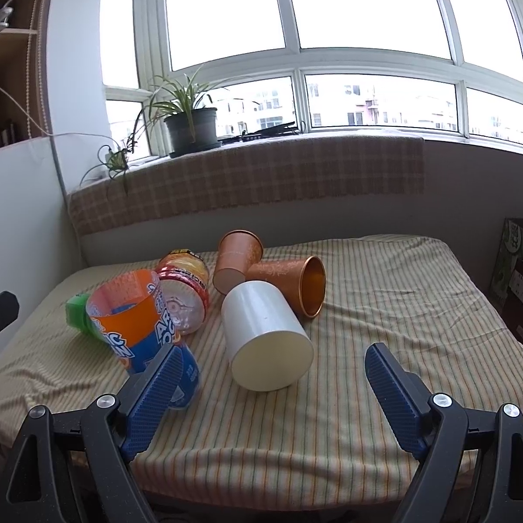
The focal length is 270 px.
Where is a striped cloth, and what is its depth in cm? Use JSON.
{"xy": [314, 442], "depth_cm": 18.4}
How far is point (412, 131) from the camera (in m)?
1.062
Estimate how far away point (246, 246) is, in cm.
39.1
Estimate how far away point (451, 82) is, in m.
0.900
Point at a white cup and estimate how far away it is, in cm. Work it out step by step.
Position in the image: (268, 346)
Edges: (227, 356), (295, 316)
Size in the image = √((295 − 227)² + (356 − 316)²) = 79 px
Physical size ≈ 6.7 cm
Distance from the camera = focal length × physical size ÷ size in the image = 270 × 6.7 ÷ 79 = 22.9 cm
